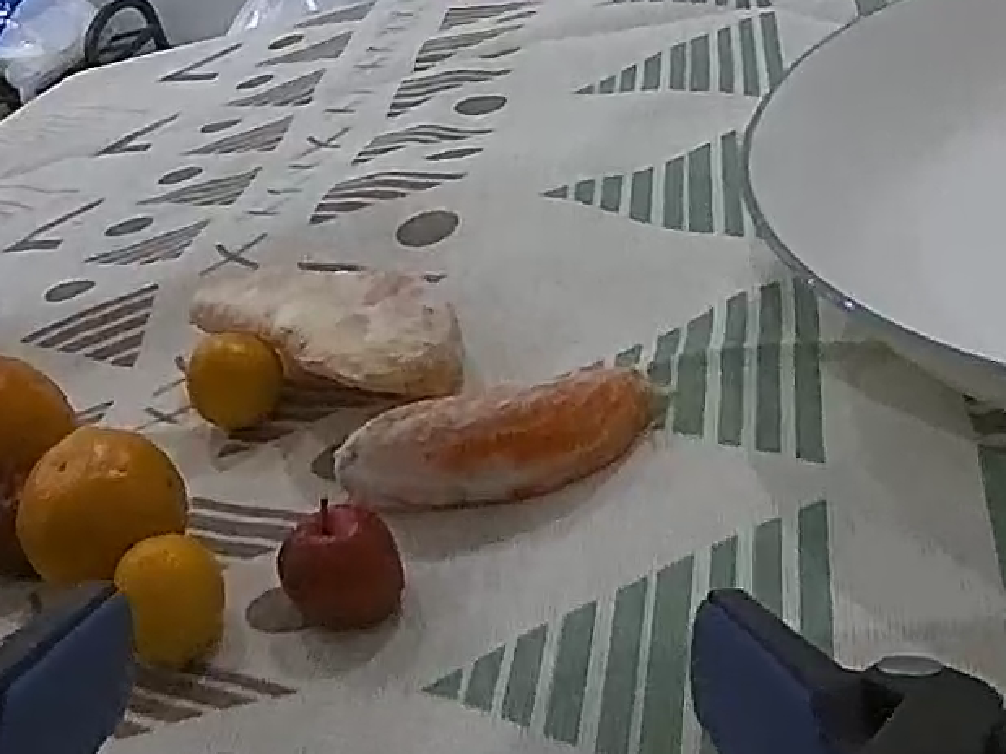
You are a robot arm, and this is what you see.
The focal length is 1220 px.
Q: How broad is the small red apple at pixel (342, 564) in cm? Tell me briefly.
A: It measures about 2.4 centimetres.
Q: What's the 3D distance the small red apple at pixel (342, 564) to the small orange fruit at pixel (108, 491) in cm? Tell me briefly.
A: It's about 5.6 centimetres.
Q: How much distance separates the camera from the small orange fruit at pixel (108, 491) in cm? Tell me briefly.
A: I'd estimate 24.9 centimetres.
